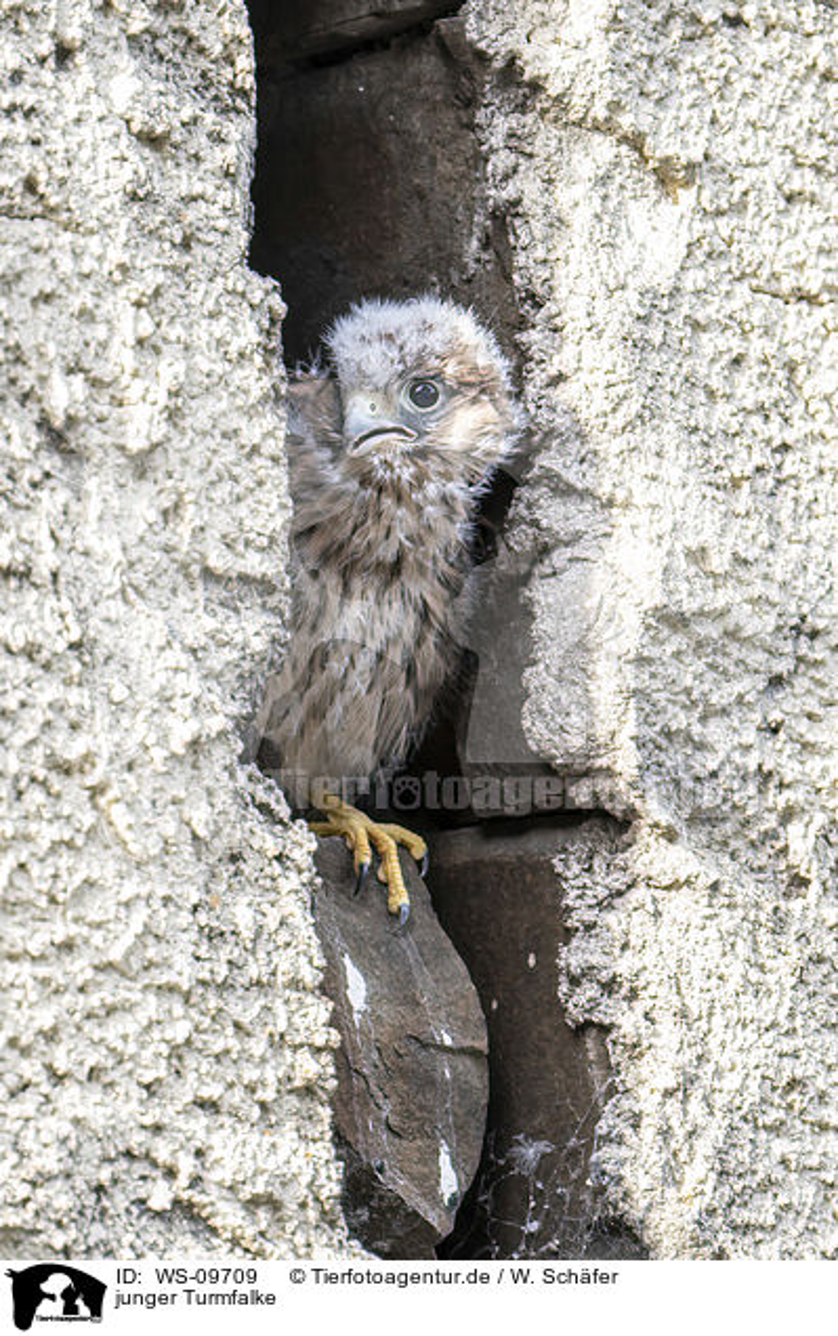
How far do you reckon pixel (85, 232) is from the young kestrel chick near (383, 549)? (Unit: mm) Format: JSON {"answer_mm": 223}
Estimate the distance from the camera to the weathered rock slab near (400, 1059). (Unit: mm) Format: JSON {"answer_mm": 807}
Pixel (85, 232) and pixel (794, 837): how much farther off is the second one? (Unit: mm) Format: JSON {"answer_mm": 113}
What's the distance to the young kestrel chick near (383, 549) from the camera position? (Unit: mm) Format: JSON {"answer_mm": 904}
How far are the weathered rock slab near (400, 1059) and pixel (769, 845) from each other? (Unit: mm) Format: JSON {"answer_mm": 140}
